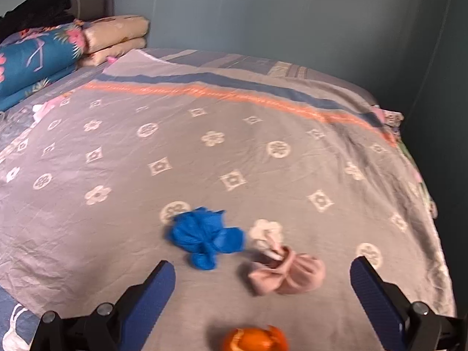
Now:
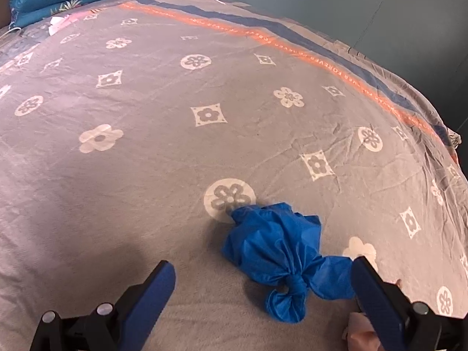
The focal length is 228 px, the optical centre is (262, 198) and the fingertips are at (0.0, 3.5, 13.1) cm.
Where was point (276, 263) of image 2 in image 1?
[193, 236]
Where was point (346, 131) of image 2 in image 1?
[256, 150]
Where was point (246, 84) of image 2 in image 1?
[183, 137]
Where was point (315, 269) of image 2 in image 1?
[216, 237]
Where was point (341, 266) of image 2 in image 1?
[231, 233]
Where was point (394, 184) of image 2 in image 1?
[302, 176]
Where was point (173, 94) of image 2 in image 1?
[136, 158]
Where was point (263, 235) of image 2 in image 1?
[184, 223]
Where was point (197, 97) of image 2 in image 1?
[151, 156]
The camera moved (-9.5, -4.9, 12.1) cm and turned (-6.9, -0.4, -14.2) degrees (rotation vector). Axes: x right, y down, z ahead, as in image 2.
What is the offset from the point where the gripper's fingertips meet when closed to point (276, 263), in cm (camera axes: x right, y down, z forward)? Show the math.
In image 1: (193, 236)
Lens distortion: too large to triangulate
Depth ≈ 14.3 cm
Right of the camera ≈ 1.0 cm
Down from the camera ≈ 4.2 cm
Offset = (right, down, depth) − fingertips = (1.0, 4.2, 14.3) − (0.0, 3.5, 13.1) = (1.0, 0.7, 1.2) cm
Between the fingers? maybe
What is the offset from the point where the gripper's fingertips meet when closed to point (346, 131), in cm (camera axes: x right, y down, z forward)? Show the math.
In image 1: (256, 150)
Lens distortion: too large to triangulate
Depth ≈ 29.6 cm
Right of the camera ≈ 11.9 cm
Down from the camera ≈ -9.5 cm
Offset = (right, down, depth) − fingertips = (11.9, -9.5, 29.6) − (0.0, 3.5, 13.1) = (11.9, -13.0, 16.5) cm
Between the fingers? no
